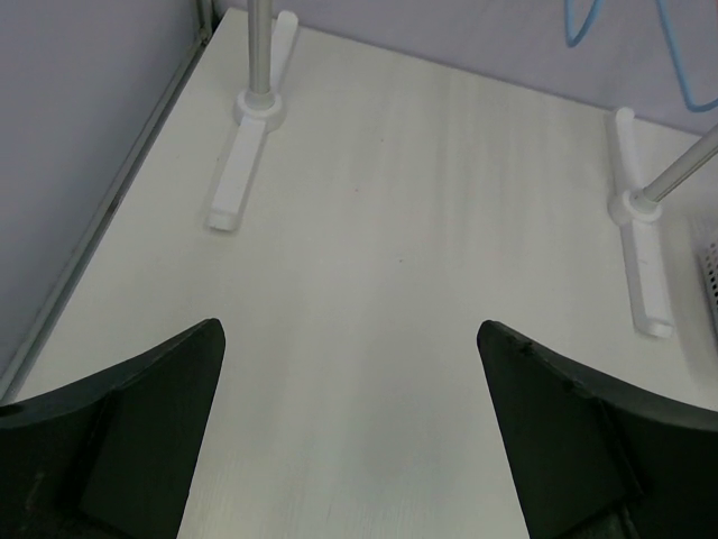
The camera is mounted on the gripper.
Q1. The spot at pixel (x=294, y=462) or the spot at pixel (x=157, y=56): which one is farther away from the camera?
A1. spot at pixel (x=157, y=56)

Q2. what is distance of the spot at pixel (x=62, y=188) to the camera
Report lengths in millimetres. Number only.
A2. 434

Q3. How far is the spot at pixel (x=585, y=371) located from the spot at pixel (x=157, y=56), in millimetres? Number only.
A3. 633

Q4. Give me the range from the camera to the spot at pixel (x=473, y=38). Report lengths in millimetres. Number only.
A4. 629

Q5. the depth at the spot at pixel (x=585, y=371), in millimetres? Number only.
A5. 98

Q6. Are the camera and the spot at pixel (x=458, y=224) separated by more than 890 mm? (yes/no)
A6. No.

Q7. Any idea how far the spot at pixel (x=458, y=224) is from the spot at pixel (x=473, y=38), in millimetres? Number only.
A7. 298

